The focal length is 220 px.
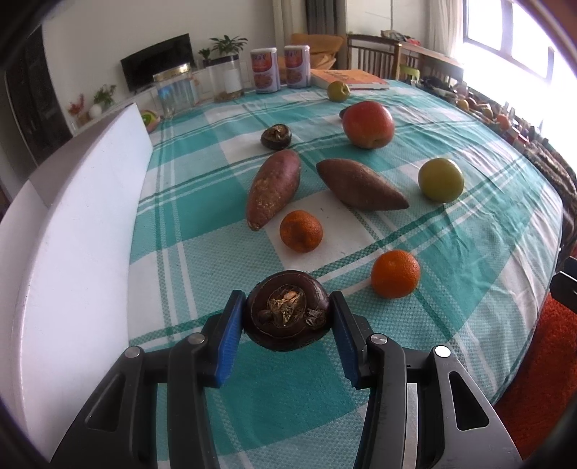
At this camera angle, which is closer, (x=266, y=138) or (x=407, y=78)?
(x=266, y=138)

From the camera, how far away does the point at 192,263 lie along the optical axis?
17.3cm

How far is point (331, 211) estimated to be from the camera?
0.197 m

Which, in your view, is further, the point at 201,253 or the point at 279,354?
the point at 201,253

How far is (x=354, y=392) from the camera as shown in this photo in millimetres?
105

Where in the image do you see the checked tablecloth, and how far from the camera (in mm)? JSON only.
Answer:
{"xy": [202, 202], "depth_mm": 218}

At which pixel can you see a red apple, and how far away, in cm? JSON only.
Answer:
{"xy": [368, 124], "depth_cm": 22.5}

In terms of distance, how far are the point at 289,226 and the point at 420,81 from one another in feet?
3.362

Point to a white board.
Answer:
(72, 231)

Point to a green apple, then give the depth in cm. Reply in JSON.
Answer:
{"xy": [440, 179], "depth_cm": 17.5}

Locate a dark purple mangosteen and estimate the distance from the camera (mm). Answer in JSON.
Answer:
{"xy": [287, 314], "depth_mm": 99}

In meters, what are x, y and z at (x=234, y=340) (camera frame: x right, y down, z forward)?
(-0.023, 0.045, 0.090)

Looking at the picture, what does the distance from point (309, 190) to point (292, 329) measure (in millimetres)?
151

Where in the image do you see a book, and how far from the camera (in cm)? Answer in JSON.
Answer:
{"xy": [349, 77], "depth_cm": 47.1}

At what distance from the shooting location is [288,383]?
11.4 centimetres

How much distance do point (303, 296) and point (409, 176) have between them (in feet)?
0.677

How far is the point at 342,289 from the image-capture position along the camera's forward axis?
149 mm

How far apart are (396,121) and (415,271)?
333mm

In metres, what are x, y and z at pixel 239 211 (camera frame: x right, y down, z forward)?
(-0.043, -0.025, 0.205)

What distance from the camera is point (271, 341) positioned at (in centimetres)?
10.1

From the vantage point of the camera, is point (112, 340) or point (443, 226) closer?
point (112, 340)

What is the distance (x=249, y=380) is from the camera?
11.6 centimetres

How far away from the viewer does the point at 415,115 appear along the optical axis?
13.99 inches
